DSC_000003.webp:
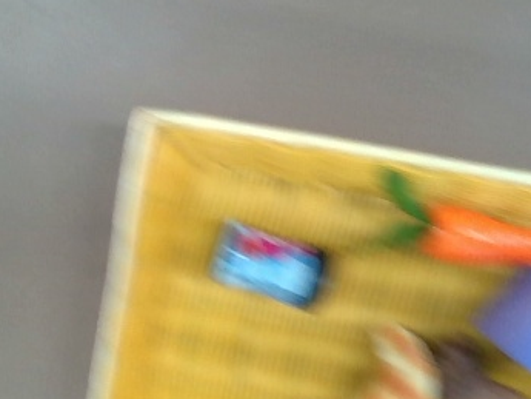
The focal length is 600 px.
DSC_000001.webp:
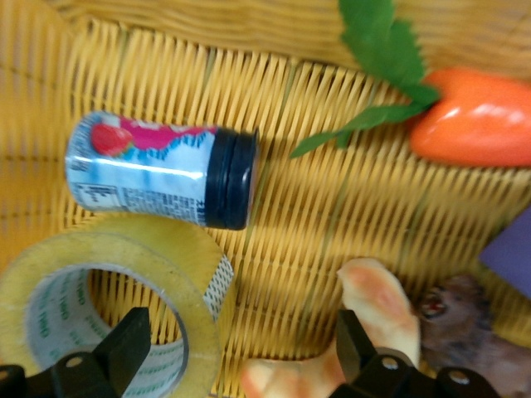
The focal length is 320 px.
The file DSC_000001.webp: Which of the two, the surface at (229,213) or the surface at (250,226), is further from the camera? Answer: surface at (250,226)
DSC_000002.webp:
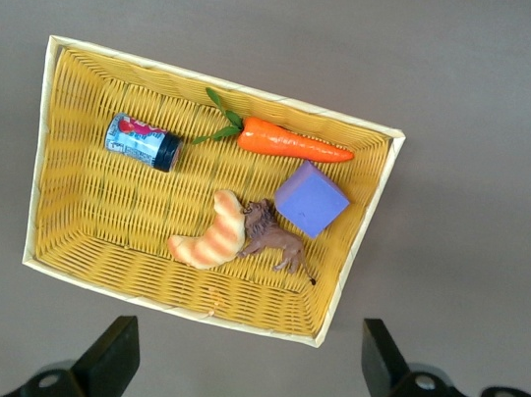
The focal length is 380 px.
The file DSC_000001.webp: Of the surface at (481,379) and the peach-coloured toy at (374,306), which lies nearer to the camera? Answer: surface at (481,379)
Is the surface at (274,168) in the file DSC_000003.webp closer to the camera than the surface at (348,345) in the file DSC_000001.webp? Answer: no
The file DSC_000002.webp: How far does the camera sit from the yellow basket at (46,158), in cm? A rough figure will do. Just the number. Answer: 44
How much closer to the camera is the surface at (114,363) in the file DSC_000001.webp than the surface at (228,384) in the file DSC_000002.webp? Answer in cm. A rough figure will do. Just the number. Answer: 48
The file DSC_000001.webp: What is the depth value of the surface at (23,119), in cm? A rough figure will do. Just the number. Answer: 16
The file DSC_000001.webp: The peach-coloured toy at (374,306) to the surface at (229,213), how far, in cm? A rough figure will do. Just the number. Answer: 9
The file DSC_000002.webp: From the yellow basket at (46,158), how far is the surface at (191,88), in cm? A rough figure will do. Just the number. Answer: 18
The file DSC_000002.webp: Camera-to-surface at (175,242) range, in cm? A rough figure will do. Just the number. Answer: 51
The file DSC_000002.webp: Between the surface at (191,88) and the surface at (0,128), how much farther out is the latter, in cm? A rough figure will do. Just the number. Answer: 7
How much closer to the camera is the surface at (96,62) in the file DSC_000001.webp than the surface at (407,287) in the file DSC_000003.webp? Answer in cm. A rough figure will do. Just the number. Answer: 30
